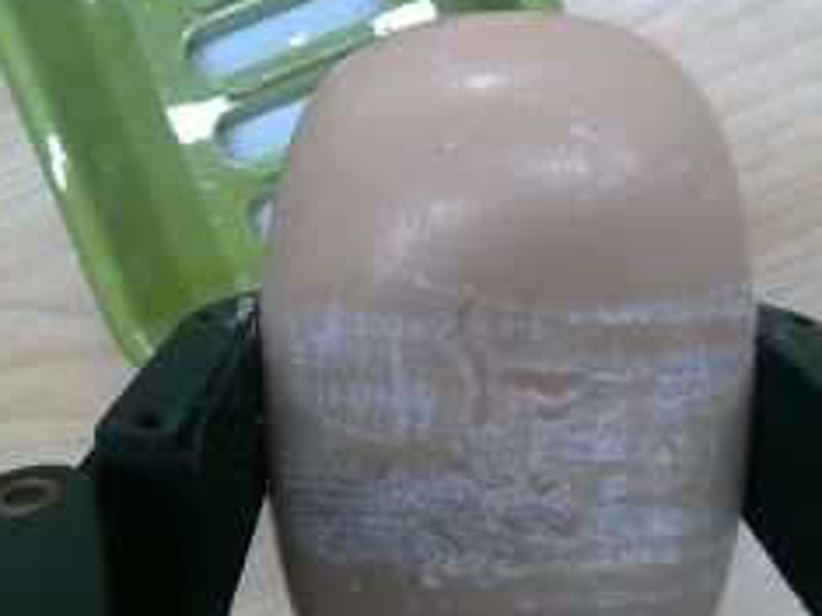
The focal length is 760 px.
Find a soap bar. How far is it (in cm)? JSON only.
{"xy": [512, 309], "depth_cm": 7.4}
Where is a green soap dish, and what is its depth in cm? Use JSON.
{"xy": [173, 26], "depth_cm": 15.0}
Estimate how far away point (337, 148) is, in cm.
7.9
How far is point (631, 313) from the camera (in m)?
0.07
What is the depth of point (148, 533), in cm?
7.1
